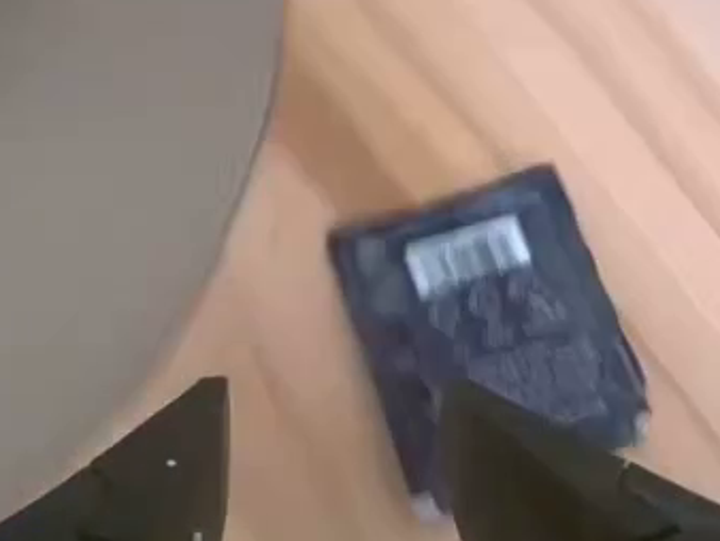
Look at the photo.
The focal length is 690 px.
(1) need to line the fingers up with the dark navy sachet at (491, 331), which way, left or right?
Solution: It's right for the dark navy sachet at (491, 331).
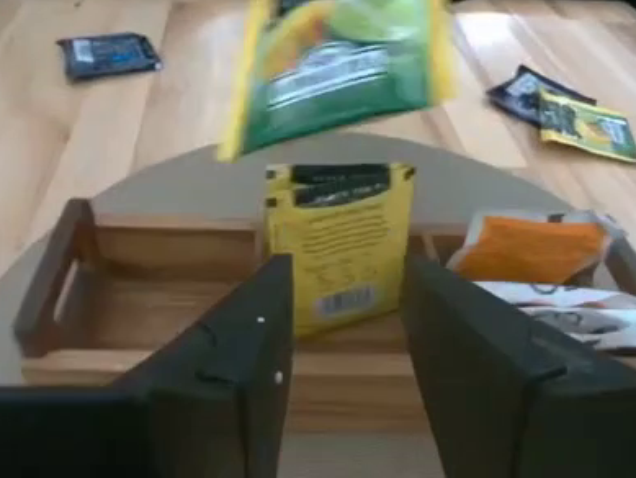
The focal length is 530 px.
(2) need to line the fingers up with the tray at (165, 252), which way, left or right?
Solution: It's left for the tray at (165, 252).
